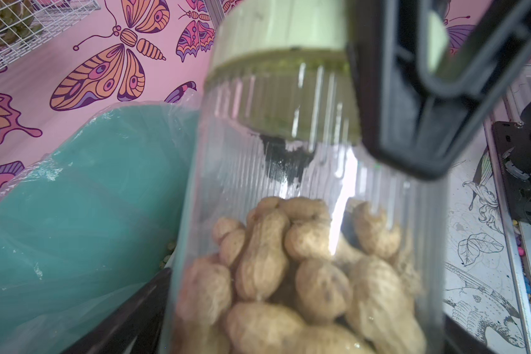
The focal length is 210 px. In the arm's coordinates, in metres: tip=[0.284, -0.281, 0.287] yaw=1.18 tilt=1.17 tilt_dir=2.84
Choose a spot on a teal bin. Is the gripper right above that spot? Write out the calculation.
Teal bin: pixel (85, 218)
Going straight down, the gripper lands at: (321, 328)
Error right in the picture: about -0.246 m
Error up in the picture: about 0.089 m
Picture right, in the arm's axes = (cos(yaw), sin(yaw)) = (cos(1.18), sin(1.18)) = (0.381, 0.925)
Picture up, in the arm's axes = (-sin(yaw), cos(yaw)) = (-0.925, 0.381)
Move = error right * picture right + error up * picture up = -0.246 * (0.381, 0.925) + 0.089 * (-0.925, 0.381) = (-0.176, -0.194) m
Target = tip + move = (0.284, -0.281) + (-0.176, -0.194) = (0.108, -0.475) m
Distance to move = sqrt((-0.176)^2 + (-0.194)^2) = 0.262 m
Lined up (within 0.02 m)? 0.262 >= 0.02, so no
